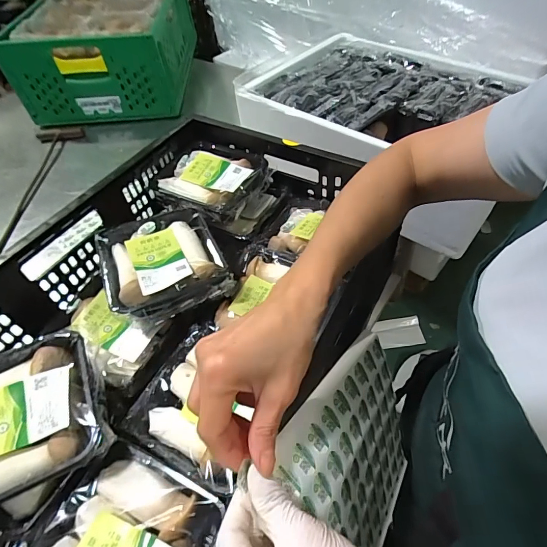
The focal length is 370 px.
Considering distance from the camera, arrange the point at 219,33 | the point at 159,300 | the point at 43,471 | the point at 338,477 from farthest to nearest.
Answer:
the point at 219,33 > the point at 159,300 > the point at 43,471 > the point at 338,477

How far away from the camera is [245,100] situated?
2.424 ft

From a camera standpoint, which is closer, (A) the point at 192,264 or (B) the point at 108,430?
(B) the point at 108,430

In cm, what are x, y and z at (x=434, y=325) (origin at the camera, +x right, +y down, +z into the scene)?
(63.8, 20.4, 140.4)

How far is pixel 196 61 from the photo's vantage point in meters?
1.239

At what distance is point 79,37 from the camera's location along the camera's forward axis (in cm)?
90.2

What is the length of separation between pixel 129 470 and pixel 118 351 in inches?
5.23

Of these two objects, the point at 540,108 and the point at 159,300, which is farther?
the point at 159,300

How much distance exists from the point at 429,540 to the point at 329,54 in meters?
0.924

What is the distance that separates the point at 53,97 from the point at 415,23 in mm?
944

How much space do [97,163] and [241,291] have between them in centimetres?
72.8

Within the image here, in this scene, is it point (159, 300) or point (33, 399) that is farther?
point (159, 300)

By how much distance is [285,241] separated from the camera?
559 millimetres

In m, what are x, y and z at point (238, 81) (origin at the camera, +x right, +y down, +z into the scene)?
(-0.067, -0.390, 0.749)

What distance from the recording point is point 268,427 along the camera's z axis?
25.1 centimetres

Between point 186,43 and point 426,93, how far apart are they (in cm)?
89.1

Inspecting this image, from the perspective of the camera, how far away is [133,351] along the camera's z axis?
0.462m

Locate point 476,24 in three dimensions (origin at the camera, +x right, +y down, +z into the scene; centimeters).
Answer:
(47.6, -58.2, 79.8)

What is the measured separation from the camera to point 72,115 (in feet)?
3.450

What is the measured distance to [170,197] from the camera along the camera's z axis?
568 millimetres

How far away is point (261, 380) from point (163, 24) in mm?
1166

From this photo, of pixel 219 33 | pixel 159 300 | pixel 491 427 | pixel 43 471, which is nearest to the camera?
pixel 491 427

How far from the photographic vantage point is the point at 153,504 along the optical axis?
1.184 ft
